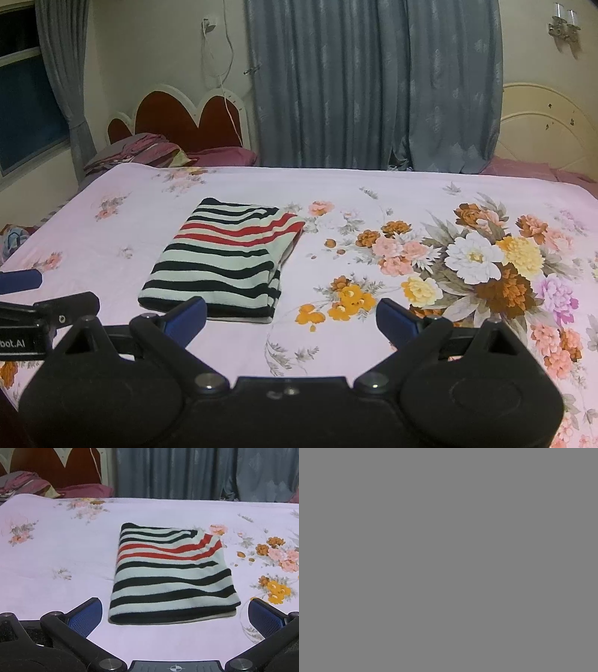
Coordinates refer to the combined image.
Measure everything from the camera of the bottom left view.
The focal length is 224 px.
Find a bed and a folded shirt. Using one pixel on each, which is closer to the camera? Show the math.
Bed: at (36, 566), depth ~ 45.2 cm
Folded shirt: at (173, 575), depth ~ 40.1 cm
Compare the depths: 40.1 < 45.2
Closer: folded shirt
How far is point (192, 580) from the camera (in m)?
0.398
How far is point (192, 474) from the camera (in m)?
1.733
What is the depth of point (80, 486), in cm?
175.0
